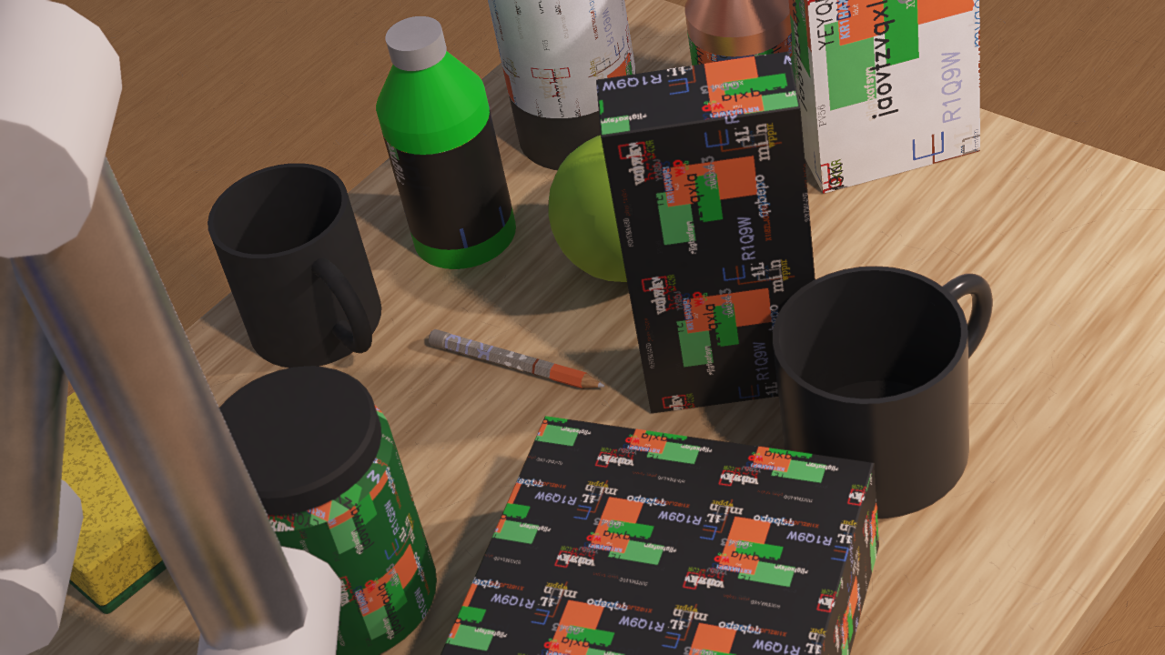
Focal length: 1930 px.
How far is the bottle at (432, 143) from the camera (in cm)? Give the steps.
Real size: about 5.9 cm
Edges: (388, 156), (494, 127)
Size in the image = sqrt((494 - 388)^2 + (156 - 127)^2) = 110 px
Distance = focal length * real size / size in the image = 1930 * 5.9 / 110 = 103.5 cm
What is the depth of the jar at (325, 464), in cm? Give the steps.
Real size: about 13.9 cm
Edges: (283, 369), (403, 638)
Size in the image = sqrt((403 - 283)^2 + (638 - 369)^2) = 295 px
Distance = focal length * real size / size in the image = 1930 * 13.9 / 295 = 90.9 cm
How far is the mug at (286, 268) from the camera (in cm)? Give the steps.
Real size: about 7.3 cm
Edges: (230, 287), (362, 244)
Size in the image = sqrt((362 - 230)^2 + (287 - 244)^2) = 139 px
Distance = focal length * real size / size in the image = 1930 * 7.3 / 139 = 101.4 cm
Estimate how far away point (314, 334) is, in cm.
103.1
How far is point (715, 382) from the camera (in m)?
0.97
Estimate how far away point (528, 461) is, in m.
0.89
